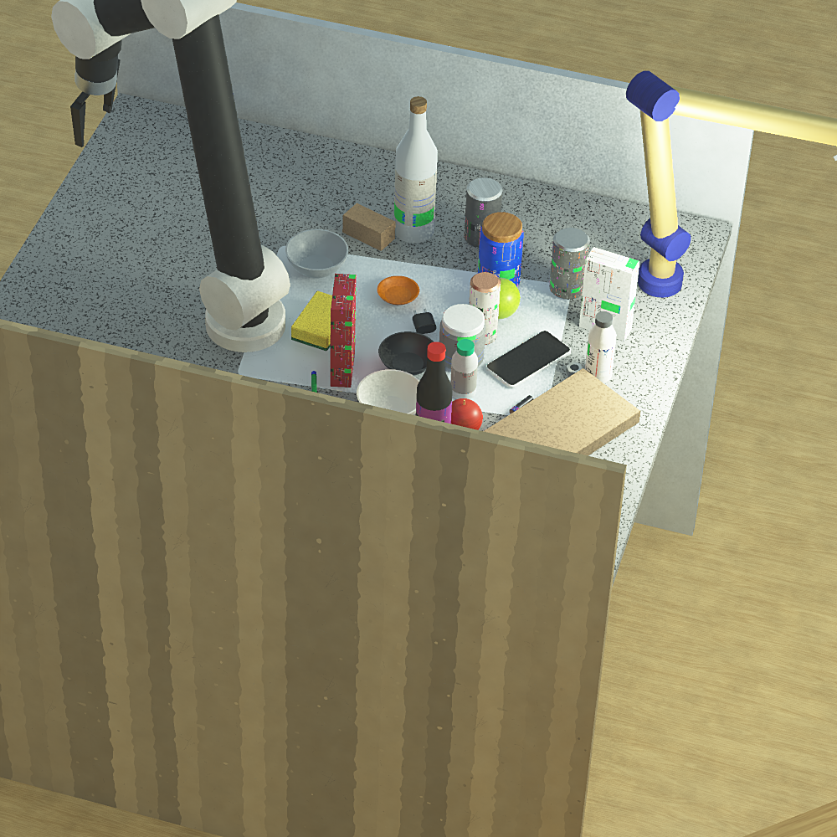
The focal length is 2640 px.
Operator: Camera distance of the box @ (368, 227)?
A: 743 centimeters B: 487 centimeters
Robot: B
Operator: How much is the distance from the bottle @ (415, 178) to the box @ (368, 227)?
A: 14 centimeters B: 26 centimeters C: 4 centimeters D: 8 centimeters
Robot: A
Operator: How far away from the viewer does the bottle @ (415, 178) sit?
A: 480 centimeters B: 833 centimeters C: 276 centimeters
Robot: A
Operator: What's the range from the camera to point (488, 253)?
A: 219 centimeters B: 475 centimeters
Robot: B
Operator: distance camera the sponge @ (314, 322)
A: 470 centimeters B: 253 centimeters C: 136 centimeters D: 872 centimeters
Robot: A
Operator: how far away is point (721, 764) from the camera in this shot
A: 281 centimeters B: 517 centimeters C: 948 centimeters
Robot: B
